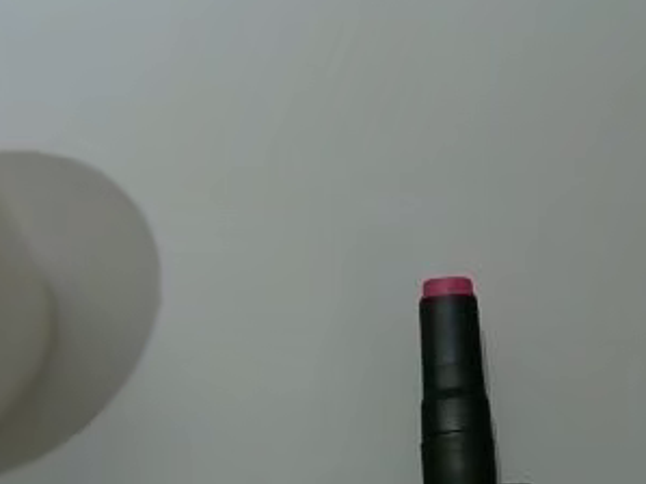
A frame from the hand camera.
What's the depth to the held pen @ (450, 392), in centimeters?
The depth is 16.8 cm.
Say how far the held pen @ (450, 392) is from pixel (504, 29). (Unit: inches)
It comes to 5.5 in.
